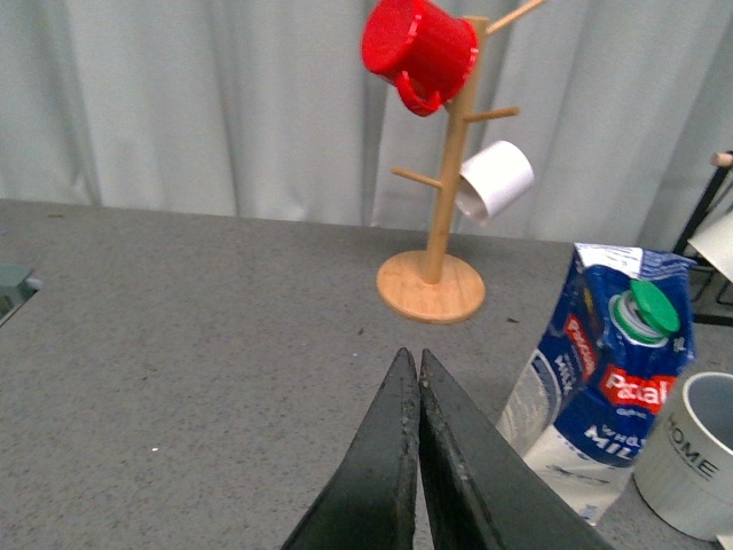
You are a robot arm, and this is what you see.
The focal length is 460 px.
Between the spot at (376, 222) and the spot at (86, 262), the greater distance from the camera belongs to the spot at (376, 222).
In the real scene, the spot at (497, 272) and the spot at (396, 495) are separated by fifty-six centimetres, point to point.
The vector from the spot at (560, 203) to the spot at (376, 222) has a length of twenty-six centimetres.
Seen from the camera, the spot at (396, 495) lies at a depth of six centimetres.
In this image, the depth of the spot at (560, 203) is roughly sixty-four centimetres.
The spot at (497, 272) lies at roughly sixty centimetres from the camera.
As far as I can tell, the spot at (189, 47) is fifty-four centimetres from the camera.
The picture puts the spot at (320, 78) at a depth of fifty-five centimetres.
